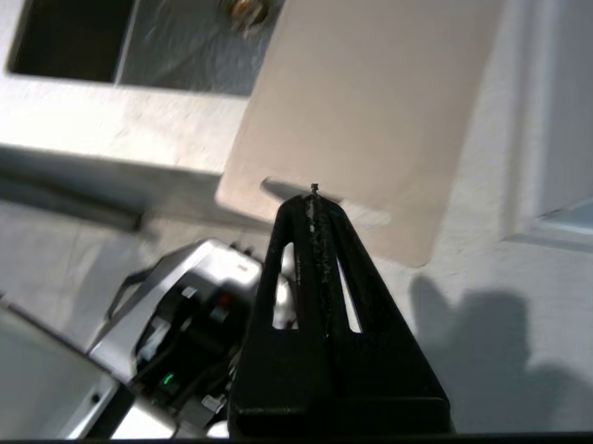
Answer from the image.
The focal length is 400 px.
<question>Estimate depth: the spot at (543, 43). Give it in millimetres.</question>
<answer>It's 441 millimetres away.</answer>
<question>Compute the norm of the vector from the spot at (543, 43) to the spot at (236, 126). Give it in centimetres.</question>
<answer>My estimate is 34.6 centimetres.</answer>
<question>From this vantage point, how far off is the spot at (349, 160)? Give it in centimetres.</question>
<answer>I'd estimate 45.6 centimetres.</answer>
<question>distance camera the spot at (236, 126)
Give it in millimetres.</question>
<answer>461 millimetres, roughly.</answer>
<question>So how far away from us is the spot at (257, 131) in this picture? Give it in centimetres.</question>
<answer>About 46.9 centimetres from the camera.</answer>
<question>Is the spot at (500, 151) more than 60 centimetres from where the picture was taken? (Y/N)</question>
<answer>N.</answer>
